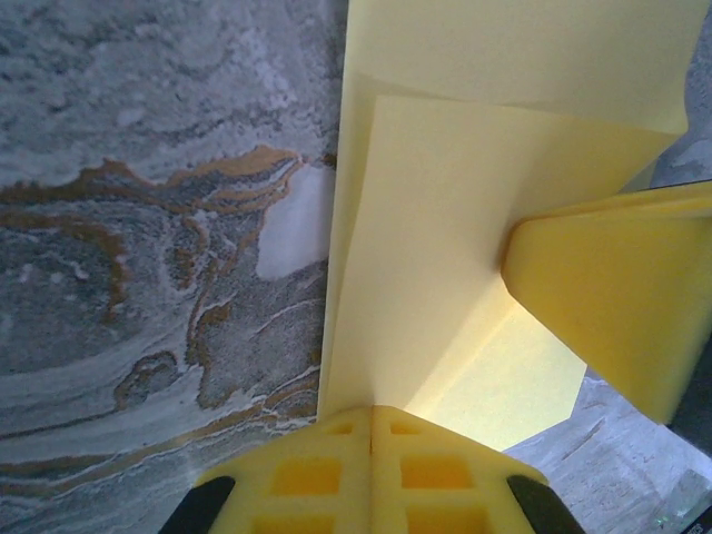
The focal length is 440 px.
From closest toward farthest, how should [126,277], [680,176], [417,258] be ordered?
[126,277] → [417,258] → [680,176]

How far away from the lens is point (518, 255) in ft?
0.295

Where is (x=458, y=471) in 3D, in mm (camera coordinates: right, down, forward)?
(15, 32, 68)

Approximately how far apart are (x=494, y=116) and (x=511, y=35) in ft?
0.044

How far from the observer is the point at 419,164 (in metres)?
0.074

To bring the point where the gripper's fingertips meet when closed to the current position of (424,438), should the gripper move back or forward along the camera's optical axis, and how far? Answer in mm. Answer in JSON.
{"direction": "back", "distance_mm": 19}

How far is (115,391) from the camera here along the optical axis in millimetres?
62

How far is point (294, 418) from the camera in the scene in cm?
8.2

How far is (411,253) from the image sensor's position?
8.0cm

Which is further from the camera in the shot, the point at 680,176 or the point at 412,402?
the point at 680,176

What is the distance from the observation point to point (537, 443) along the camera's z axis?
14.3 cm

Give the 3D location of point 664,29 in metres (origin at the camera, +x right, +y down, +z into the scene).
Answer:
(0.068, -0.053, 0.097)

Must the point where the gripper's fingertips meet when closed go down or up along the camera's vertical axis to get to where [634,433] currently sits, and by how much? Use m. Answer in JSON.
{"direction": "down", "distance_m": 0.039}

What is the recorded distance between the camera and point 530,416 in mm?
131

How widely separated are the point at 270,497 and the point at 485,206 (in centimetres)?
6.3

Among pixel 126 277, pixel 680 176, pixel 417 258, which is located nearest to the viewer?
pixel 126 277

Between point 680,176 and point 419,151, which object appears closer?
point 419,151

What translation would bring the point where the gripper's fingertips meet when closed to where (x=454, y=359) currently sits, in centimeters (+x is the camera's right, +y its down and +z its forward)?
(2.0, -1.4, 0.7)

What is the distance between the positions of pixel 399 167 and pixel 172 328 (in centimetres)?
4.3

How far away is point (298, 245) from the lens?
69 millimetres

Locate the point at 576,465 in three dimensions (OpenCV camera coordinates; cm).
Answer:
(8.5, 7.8, 17.0)

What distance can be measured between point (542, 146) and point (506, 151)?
0.010 m

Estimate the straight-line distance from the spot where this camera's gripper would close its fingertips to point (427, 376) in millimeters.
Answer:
18

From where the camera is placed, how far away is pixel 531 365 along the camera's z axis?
0.119 metres

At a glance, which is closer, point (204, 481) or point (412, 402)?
point (204, 481)

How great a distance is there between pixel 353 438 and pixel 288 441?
0.036 feet

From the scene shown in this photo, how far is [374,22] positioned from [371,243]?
33 millimetres
